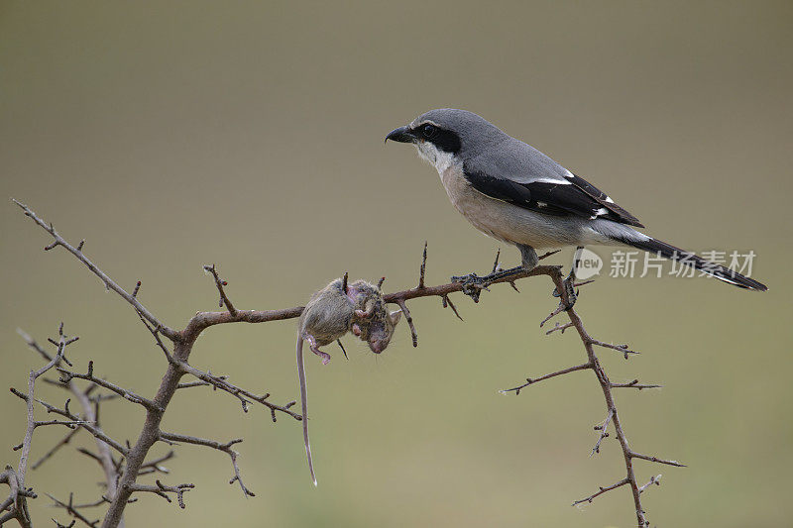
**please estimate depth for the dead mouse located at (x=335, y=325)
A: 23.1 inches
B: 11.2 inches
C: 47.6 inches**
A

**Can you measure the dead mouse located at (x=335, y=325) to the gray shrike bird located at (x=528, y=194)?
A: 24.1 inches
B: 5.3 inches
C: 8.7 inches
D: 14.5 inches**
C

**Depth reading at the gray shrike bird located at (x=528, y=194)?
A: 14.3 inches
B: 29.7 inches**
B

